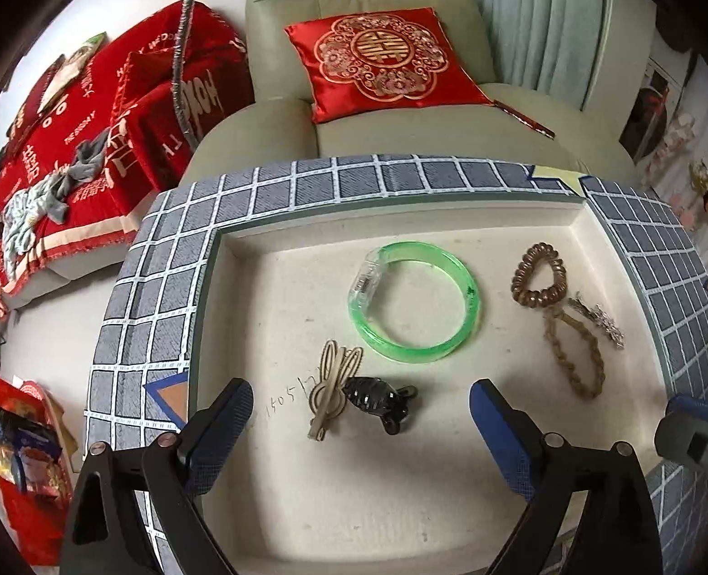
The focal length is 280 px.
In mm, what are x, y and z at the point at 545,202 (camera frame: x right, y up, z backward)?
(144, 67, -170)

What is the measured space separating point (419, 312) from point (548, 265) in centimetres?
11.1

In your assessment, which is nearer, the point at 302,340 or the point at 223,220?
the point at 302,340

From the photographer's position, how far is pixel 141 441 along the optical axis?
13.4 centimetres

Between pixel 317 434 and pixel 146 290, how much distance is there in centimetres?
19.6

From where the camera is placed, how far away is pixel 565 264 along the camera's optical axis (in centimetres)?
17.2

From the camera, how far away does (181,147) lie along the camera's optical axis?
0.501 metres

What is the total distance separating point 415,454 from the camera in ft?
0.399

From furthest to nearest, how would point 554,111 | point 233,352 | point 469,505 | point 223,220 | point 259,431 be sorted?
point 554,111 > point 223,220 > point 233,352 > point 259,431 > point 469,505

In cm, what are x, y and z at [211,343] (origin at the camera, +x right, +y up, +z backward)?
(-8.2, -3.1, -14.5)

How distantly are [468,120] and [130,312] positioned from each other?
618mm

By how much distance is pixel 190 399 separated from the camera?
11.6 centimetres

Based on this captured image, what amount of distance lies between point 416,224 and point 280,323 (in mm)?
112

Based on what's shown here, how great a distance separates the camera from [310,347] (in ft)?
0.516

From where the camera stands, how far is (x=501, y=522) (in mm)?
94

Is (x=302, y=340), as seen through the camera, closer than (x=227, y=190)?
Yes

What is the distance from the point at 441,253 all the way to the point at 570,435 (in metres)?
0.142

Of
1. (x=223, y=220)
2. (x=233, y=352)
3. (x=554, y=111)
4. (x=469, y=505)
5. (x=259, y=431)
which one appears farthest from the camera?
(x=554, y=111)

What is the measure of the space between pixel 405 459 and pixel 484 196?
171mm

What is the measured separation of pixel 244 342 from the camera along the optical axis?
0.534 ft

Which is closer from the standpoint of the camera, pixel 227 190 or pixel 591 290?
pixel 591 290

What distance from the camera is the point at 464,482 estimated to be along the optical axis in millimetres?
110

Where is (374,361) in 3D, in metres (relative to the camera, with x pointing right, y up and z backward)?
(0.011, -0.040, -0.149)
